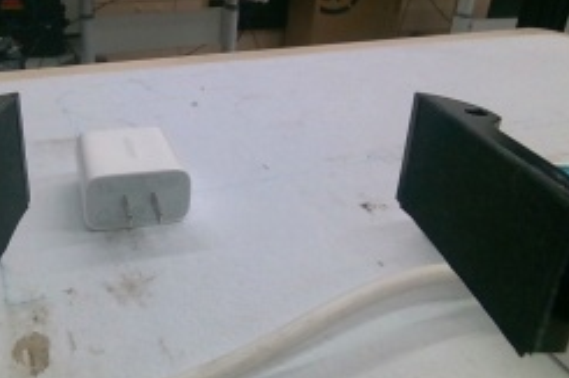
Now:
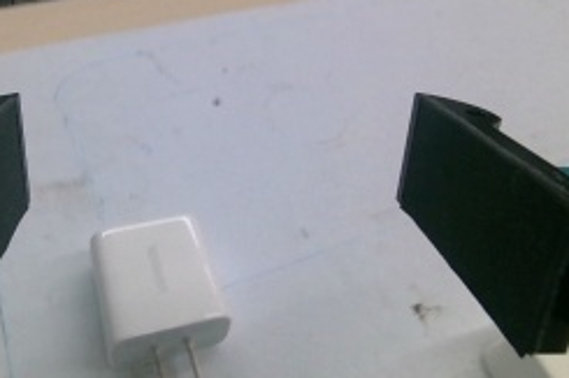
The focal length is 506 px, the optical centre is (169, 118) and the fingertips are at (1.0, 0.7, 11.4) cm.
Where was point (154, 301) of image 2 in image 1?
[125, 162]
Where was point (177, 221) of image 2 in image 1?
[149, 130]
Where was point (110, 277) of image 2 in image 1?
[90, 153]
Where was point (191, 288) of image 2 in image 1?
[157, 158]
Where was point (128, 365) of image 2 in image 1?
[103, 226]
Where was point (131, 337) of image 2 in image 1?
[102, 176]
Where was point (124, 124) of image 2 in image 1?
[113, 113]
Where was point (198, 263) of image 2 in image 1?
[163, 146]
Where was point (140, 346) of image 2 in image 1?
[112, 195]
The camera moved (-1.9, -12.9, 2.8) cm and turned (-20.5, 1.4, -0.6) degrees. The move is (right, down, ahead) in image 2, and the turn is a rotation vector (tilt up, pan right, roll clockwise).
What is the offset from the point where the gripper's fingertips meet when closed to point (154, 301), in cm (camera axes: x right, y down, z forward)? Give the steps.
Same point in image 1: (125, 162)
Lens distortion: small
With the camera's turn undone = (125, 162) rotated by (20.5, -1.4, 0.6) degrees = (111, -23)
Parallax in y = -23 - 301 = -324 px
Pixels from centre = -23 - 118 = -141 px
Depth = (focal length × move down - pixels from centre × move ahead) / parallax = (506 × (-12.9) - (-141) × 2.8) / (-324) = (-6527.4 - (-394.8)) / (-324) = -6132.6 / (-324) = 18.9 cm
Right of the camera = (x - centre x) × depth / focal length = (154 - 169) × 18.9 / 506 = -0.6 cm
Down from the camera = (y - centre y) × depth / focal length = (301 - 118) × 18.9 / 506 = 6.8 cm
Offset = (right, down, depth) - fingertips = (-0.6, 6.8, 18.9) - (1.0, 0.7, 11.4) = (-1.6, 6.1, 7.5) cm
Between the fingers? no
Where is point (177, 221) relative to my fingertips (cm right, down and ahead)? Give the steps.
Same point in image 1: (149, 130)
Lens distortion: small
With the camera's turn undone = (149, 130) rotated by (20.5, -1.4, 0.6) degrees = (136, -58)
Parallax in y = -58 - 221 = -279 px
Pixels from centre = -58 - 118 = -176 px
Depth = (focal length × move down - pixels from centre × move ahead) / parallax = (506 × (-12.9) - (-176) × 2.8) / (-279) = (-6527.4 - (-492.8)) / (-279) = -6034.6 / (-279) = 21.6 cm
Right of the camera = (x - centre x) × depth / focal length = (177 - 169) × 21.6 / 506 = 0.3 cm
Down from the camera = (y - centre y) × depth / focal length = (221 - 118) × 21.6 / 506 = 4.4 cm
Offset = (right, down, depth) - fingertips = (0.3, 4.4, 21.6) - (1.0, 0.7, 11.4) = (-0.7, 3.7, 10.2) cm
Between the fingers? no
